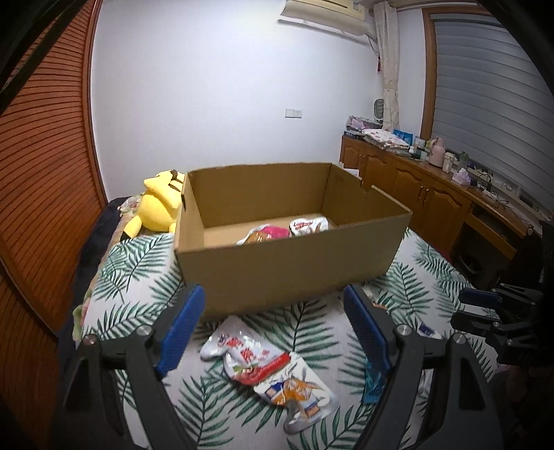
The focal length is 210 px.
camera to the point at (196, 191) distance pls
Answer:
38.0 centimeters
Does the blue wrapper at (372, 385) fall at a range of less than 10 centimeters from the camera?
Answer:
No
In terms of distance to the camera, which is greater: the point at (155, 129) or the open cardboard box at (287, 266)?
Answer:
The point at (155, 129)
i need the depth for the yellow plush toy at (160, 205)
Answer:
78.2 centimeters
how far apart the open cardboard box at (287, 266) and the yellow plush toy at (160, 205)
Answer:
75.1 centimeters
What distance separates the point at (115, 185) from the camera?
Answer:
166.2 centimeters
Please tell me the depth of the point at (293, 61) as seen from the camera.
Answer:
155.5 centimeters
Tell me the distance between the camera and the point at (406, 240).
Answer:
42.0 centimeters
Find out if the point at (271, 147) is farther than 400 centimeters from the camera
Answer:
No
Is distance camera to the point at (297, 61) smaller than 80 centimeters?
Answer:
No
